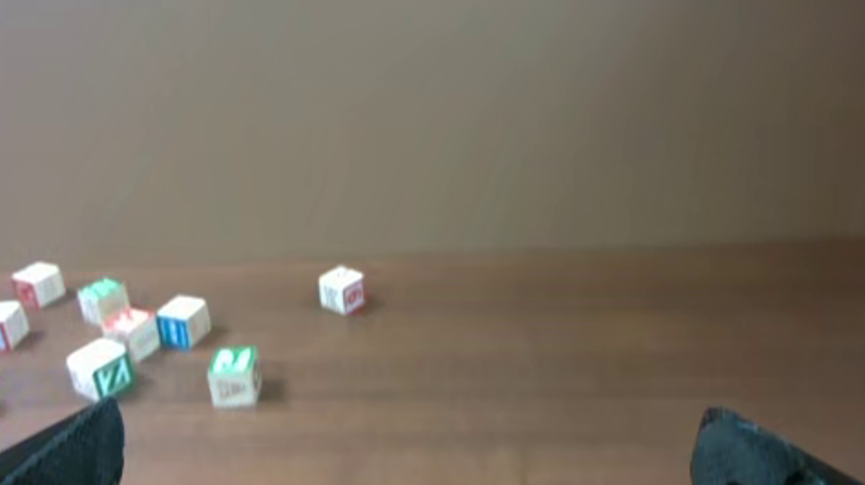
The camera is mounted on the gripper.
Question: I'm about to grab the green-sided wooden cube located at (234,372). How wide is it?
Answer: Approx. 35 millimeters.

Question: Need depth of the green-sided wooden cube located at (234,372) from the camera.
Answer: Approx. 411 millimeters.

